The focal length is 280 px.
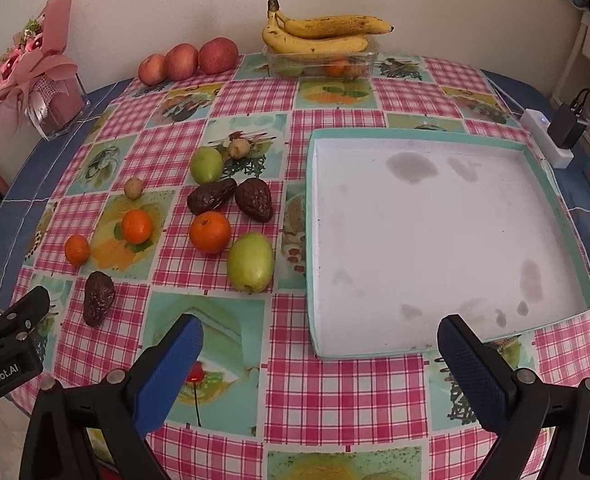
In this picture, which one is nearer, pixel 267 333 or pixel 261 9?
pixel 267 333

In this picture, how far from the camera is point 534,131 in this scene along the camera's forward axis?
30.7 cm

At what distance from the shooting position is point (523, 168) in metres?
0.274

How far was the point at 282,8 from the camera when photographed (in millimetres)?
408

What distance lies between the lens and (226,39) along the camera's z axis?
1.390 ft

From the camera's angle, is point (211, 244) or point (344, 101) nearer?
point (211, 244)

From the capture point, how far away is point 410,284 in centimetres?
22.3

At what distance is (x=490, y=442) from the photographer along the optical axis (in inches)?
5.42

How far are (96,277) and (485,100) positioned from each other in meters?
0.618

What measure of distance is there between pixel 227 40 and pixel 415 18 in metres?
0.373

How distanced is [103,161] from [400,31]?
1.958ft

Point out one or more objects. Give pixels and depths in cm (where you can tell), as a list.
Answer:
- slick checked tablecloth (343, 393): 18.6 cm
- orange (210, 232): 23.6 cm
- shallow white tray (314, 242)
- lone dark avocado (99, 297): 21.6 cm
- green mango (250, 262): 21.3 cm

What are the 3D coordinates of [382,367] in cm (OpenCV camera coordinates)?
(6.6, 9.9, 19.3)

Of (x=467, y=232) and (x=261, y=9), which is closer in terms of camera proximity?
(x=467, y=232)

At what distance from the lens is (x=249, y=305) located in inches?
9.11

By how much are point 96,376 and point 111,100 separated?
0.576 m

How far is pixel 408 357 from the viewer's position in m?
0.194

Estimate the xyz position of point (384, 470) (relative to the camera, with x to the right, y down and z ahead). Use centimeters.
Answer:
(6.0, 16.9, 14.5)
